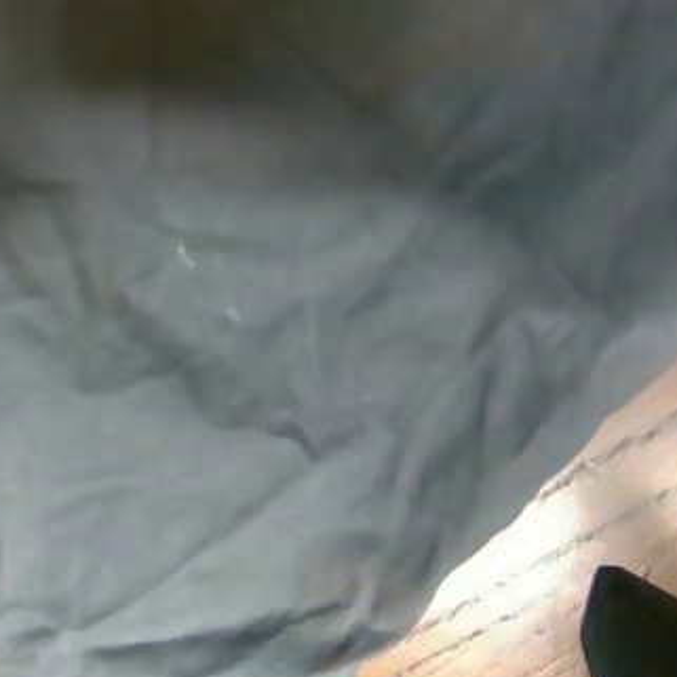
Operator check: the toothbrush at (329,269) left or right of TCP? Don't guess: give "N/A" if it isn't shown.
N/A

Should the end effector go left or right so it's aligned with the scale at (419,393)? Don't guess: give "N/A" if it isn't shown.
N/A

how far till the fingertips are even with the grey cloth at (123,336)
I need it in inches. No need to be exact. Just the number. Don't guess: give "N/A" if it isn't shown.
4

